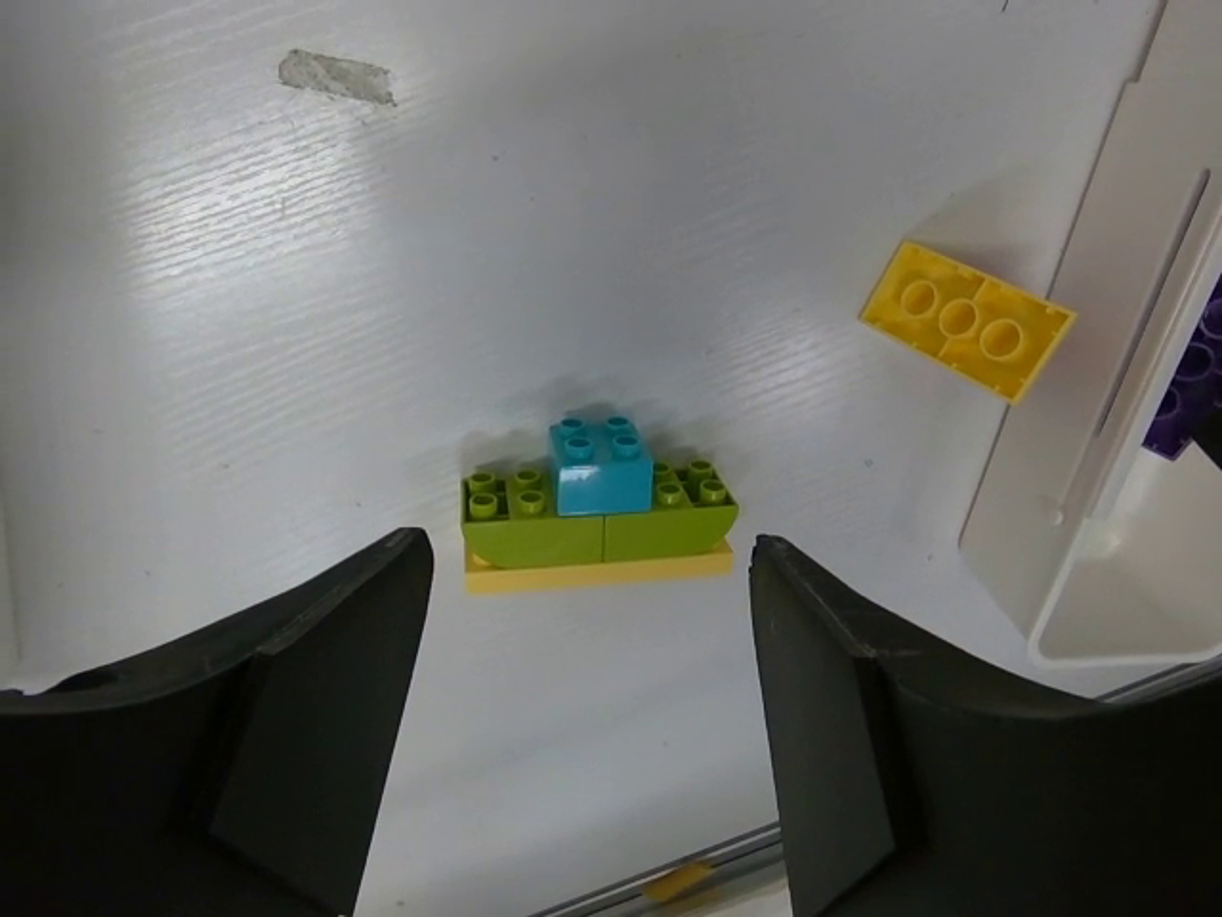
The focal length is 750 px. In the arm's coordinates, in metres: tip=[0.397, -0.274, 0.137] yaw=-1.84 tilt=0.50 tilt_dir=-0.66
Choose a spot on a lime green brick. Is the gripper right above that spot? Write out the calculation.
Lime green brick: pixel (524, 533)
Where the gripper would land: (525, 370)
Error right in the picture ≈ -0.005 m
Error up in the picture ≈ -0.048 m
Picture right, in the arm's axes = (cos(yaw), sin(yaw)) = (cos(-1.84), sin(-1.84)) = (-0.266, -0.964)
Picture up, in the arm's axes = (-sin(yaw), cos(yaw)) = (0.964, -0.266)
Move = error right * picture right + error up * picture up = -0.005 * (-0.266, -0.964) + (-0.048) * (0.964, -0.266) = (-0.045, 0.018) m
New position = tip + move = (0.397, -0.274) + (-0.045, 0.018) = (0.352, -0.256) m
Distance to move = sqrt((-0.045)^2 + 0.018^2) = 0.048 m
Lined up (within 0.02 m)? 0.048 >= 0.02, so no
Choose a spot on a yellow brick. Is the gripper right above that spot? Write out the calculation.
Yellow brick: pixel (974, 323)
Where the gripper would land: (525, 370)
Error right in the picture ≈ 0.142 m
Error up in the picture ≈ 0.018 m
Picture right, in the arm's axes = (cos(yaw), sin(yaw)) = (cos(-1.84), sin(-1.84)) = (-0.266, -0.964)
Picture up, in the arm's axes = (-sin(yaw), cos(yaw)) = (0.964, -0.266)
Move = error right * picture right + error up * picture up = 0.142 * (-0.266, -0.964) + 0.018 * (0.964, -0.266) = (-0.020, -0.142) m
New position = tip + move = (0.397, -0.274) + (-0.020, -0.142) = (0.377, -0.416) m
Distance to move = sqrt((-0.020)^2 + (-0.142)^2) = 0.143 m
Lined up (within 0.02 m)? 0.143 >= 0.02, so no
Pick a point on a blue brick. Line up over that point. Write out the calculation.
Blue brick: pixel (604, 463)
Where the gripper would land: (525, 370)
Error right in the picture ≈ 0.022 m
Error up in the picture ≈ -0.025 m
Picture right, in the arm's axes = (cos(yaw), sin(yaw)) = (cos(-1.84), sin(-1.84)) = (-0.266, -0.964)
Picture up, in the arm's axes = (-sin(yaw), cos(yaw)) = (0.964, -0.266)
Move = error right * picture right + error up * picture up = 0.022 * (-0.266, -0.964) + (-0.025) * (0.964, -0.266) = (-0.030, -0.015) m
New position = tip + move = (0.397, -0.274) + (-0.030, -0.015) = (0.367, -0.289) m
Distance to move = sqrt((-0.030)^2 + (-0.015)^2) = 0.034 m
Lined up before the move (within 0.02 m)? 0.034 >= 0.02, so no
